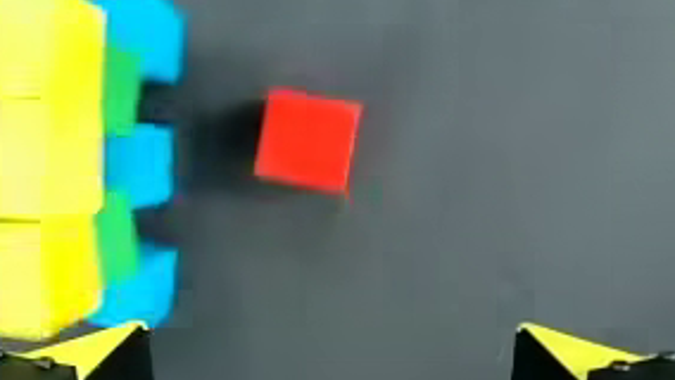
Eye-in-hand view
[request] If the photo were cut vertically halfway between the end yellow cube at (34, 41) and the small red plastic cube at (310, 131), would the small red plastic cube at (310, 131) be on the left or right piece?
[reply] Right.
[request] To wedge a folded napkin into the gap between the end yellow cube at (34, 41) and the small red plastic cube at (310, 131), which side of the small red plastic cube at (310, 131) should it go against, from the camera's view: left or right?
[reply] Left.
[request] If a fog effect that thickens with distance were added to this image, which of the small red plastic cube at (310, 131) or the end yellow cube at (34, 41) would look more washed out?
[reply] The small red plastic cube.
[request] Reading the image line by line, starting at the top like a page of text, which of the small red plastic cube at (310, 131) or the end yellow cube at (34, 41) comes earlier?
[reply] The end yellow cube.
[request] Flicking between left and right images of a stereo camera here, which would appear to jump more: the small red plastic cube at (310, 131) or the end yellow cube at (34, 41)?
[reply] The end yellow cube.
